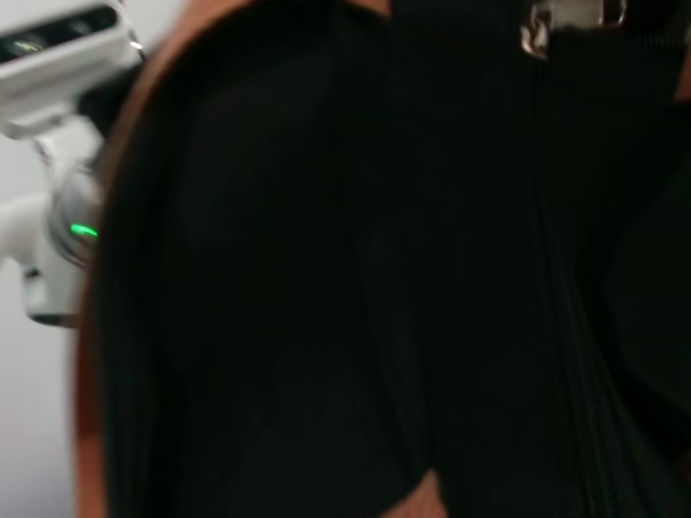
Operator: Can you tell how far the spot at [29, 366] is from the camera?
[A] 30.7 centimeters
[B] 135.5 centimeters
[C] 64.5 centimeters
Robot: C
Operator: distance from camera to the spot at [57, 496]?
[A] 38.1 centimeters
[B] 197.9 centimeters
[C] 114.3 centimeters
[D] 66.0 centimeters
Robot: D
Operator: Find the depth of the spot at [15, 348].
[A] 38.4 centimeters
[B] 64.0 centimeters
Robot: B
Operator: Range to the spot at [26, 350]?
[A] 64.3 centimeters
[B] 98.6 centimeters
Robot: A
Operator: Has the spot at [9, 476] got more than 100 centimeters of space between it and the camera?
[A] No
[B] Yes
Robot: A
Operator: Find the distance between the spot at [26, 350] and the spot at [29, 366].
Robot: 1.6 centimeters
